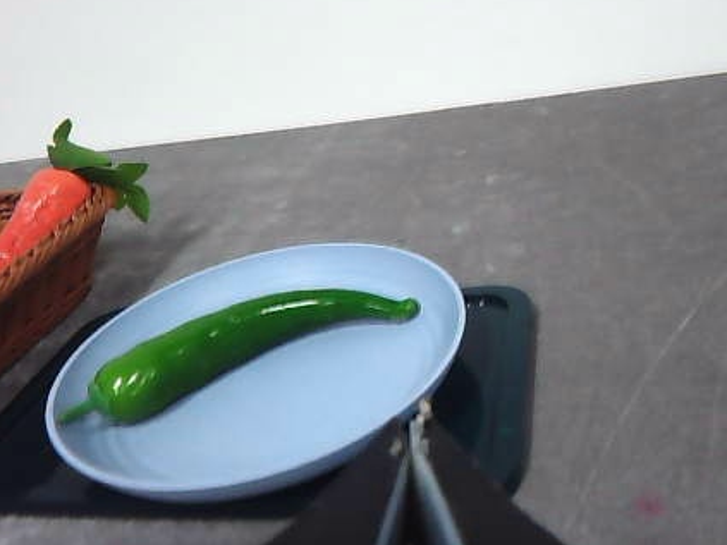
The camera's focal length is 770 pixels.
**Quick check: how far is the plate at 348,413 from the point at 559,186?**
about 26 centimetres

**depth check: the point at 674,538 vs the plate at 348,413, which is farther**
the plate at 348,413

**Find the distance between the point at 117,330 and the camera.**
about 41 centimetres

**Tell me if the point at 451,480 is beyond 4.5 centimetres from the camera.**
yes

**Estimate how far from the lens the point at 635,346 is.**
about 36 centimetres

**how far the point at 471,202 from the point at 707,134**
about 18 centimetres

